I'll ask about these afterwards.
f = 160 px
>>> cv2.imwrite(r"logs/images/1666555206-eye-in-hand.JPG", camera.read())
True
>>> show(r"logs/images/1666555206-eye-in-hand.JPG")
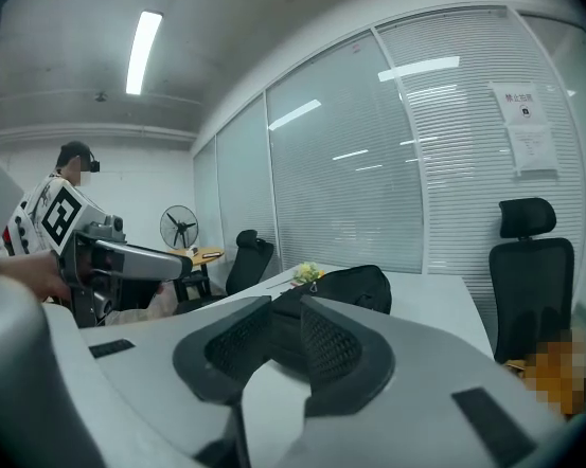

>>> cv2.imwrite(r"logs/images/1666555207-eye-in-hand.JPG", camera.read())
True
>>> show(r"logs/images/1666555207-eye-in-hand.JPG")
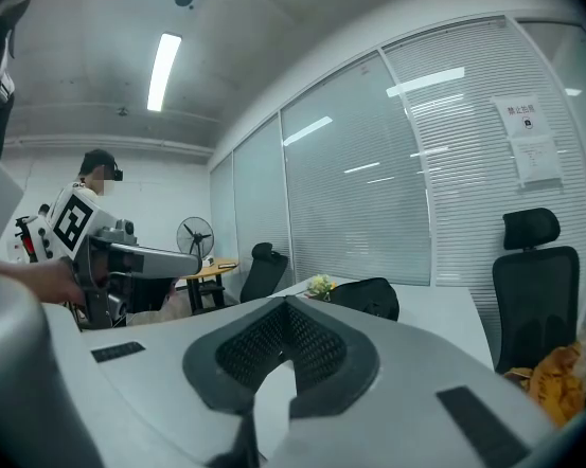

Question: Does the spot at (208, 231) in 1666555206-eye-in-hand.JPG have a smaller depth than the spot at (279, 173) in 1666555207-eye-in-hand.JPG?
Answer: no

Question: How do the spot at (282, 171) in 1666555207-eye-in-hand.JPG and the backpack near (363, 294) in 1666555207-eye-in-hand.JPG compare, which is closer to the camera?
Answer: the backpack near (363, 294) in 1666555207-eye-in-hand.JPG

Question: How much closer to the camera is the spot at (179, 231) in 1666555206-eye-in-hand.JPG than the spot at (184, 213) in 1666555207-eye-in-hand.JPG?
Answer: 0.38 m

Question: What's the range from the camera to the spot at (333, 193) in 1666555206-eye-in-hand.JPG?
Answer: about 1.02 m

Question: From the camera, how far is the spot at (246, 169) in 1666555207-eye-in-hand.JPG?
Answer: about 1.91 m

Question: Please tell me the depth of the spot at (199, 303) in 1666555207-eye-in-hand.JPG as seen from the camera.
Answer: about 1.54 m

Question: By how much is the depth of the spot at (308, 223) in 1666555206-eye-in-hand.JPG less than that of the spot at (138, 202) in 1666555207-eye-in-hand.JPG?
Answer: 0.89 m

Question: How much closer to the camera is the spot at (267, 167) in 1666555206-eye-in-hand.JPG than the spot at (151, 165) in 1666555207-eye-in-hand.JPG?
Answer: 0.82 m

